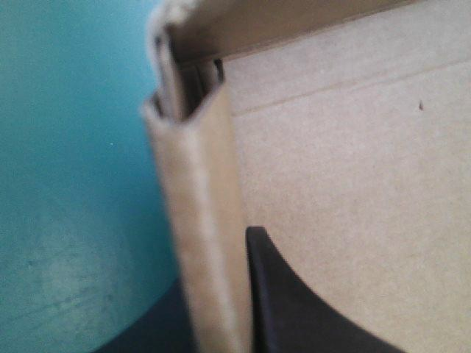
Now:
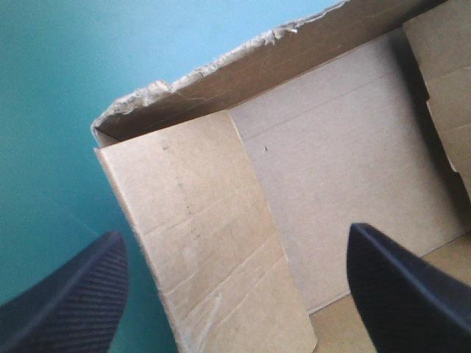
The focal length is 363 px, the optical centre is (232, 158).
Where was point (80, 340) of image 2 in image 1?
on the gripper
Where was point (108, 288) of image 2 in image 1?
on the gripper
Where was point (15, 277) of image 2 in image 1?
out of view
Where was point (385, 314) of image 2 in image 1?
on the gripper
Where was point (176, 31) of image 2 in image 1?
out of view
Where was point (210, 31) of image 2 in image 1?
out of view
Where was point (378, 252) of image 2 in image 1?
on the gripper
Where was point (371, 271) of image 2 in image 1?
on the gripper
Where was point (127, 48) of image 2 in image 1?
out of view
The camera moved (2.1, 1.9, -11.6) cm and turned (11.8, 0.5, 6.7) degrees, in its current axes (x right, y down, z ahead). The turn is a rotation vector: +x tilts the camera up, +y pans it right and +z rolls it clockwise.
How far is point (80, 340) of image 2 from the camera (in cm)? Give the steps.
In image 1: it moves with the camera, so can't triangulate
Depth by eye ~ 8.7 cm
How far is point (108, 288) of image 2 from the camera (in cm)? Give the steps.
In image 1: it moves with the camera, so can't triangulate
Depth by eye ~ 10.3 cm
